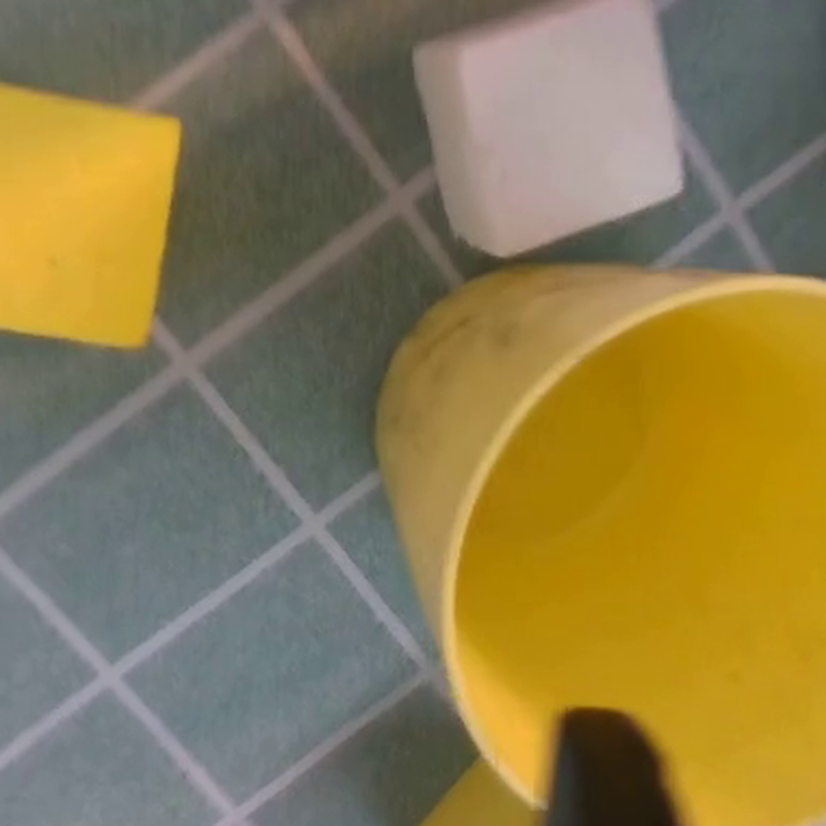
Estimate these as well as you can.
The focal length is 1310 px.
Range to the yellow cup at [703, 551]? 222 mm
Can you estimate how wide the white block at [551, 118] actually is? 41 mm
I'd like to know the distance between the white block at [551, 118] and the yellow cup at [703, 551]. 76 mm
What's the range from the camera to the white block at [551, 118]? 214 mm
